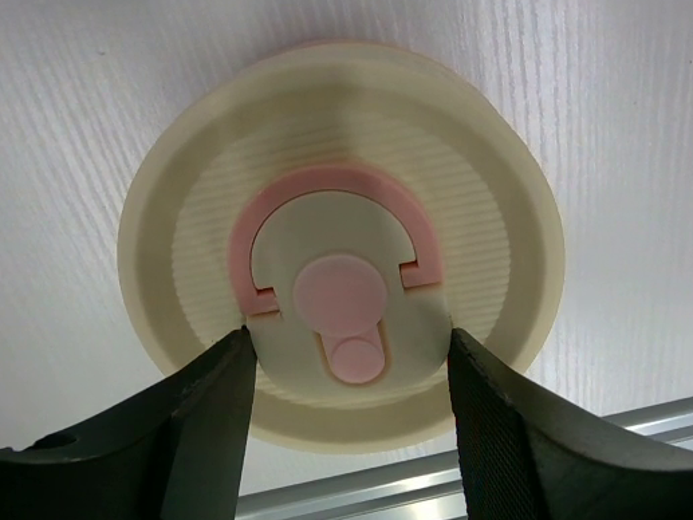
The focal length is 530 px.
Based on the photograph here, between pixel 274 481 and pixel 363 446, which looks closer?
pixel 363 446

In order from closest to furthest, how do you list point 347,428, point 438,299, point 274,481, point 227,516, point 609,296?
point 227,516, point 438,299, point 347,428, point 609,296, point 274,481

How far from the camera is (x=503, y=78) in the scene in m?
0.184

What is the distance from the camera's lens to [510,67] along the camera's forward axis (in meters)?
0.182

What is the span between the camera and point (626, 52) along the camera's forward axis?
0.599 feet

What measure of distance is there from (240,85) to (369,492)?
228 millimetres

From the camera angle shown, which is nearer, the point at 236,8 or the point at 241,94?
the point at 241,94

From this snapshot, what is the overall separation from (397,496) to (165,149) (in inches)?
8.94

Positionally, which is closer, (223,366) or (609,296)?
(223,366)

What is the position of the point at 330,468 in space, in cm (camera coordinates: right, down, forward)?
(-0.8, 10.6, 26.3)

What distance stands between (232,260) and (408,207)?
0.045 meters

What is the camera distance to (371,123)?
119 mm

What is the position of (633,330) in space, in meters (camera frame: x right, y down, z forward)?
(0.131, 0.032, 0.237)

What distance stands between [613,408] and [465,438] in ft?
0.581

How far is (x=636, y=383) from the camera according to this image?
25.2 cm

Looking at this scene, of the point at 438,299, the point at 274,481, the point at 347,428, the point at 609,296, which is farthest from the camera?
the point at 274,481

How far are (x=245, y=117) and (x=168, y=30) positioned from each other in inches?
3.00

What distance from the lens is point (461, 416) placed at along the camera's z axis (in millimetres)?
124

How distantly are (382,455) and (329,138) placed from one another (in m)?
0.192

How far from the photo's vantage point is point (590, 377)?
248 millimetres

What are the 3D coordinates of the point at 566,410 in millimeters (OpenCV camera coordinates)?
(37, 26, 88)

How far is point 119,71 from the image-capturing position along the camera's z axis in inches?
6.87

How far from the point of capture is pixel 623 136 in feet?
0.643
